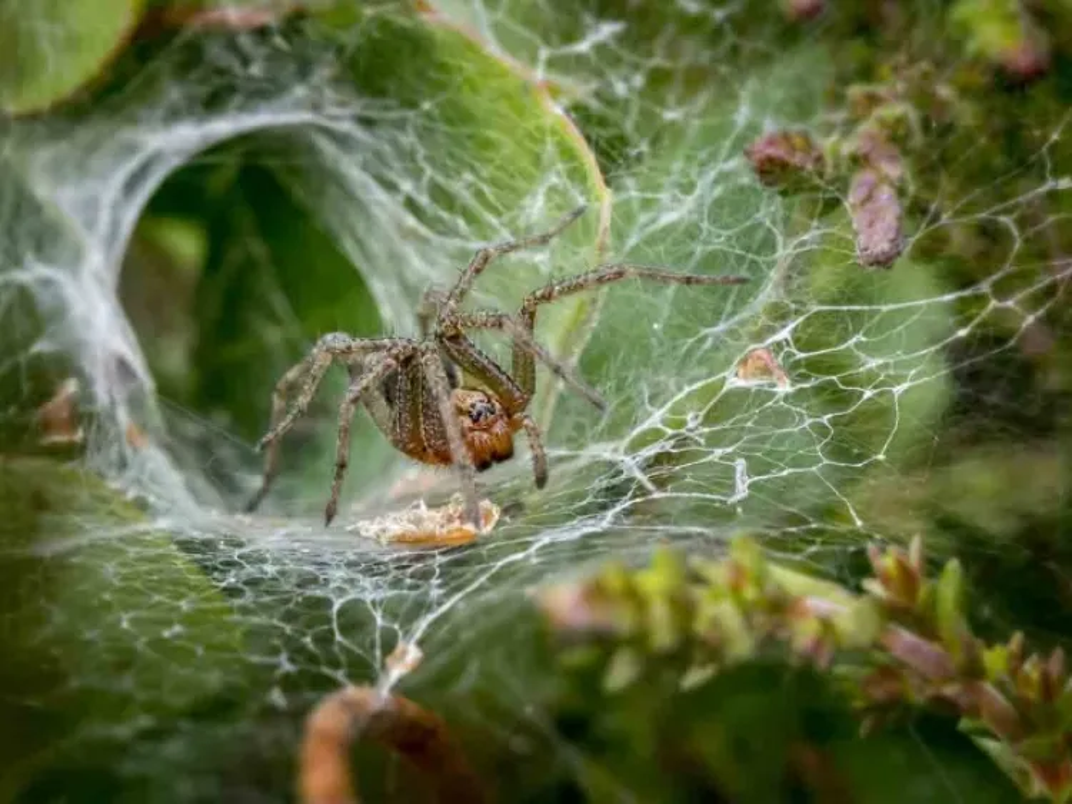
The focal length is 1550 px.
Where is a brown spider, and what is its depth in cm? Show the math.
Location: (436, 378)
Opposite edges: (247, 507), (745, 279)
Span in the image = √((745 − 247)² + (507 − 279)²) = 548 px
Real span ≈ 3.7 cm
Depth = focal length × real span / span in the image = 1550 × 3.7 / 548 = 10.5 cm
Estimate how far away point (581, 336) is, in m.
0.104
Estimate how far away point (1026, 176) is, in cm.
9.6
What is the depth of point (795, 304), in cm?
9.8
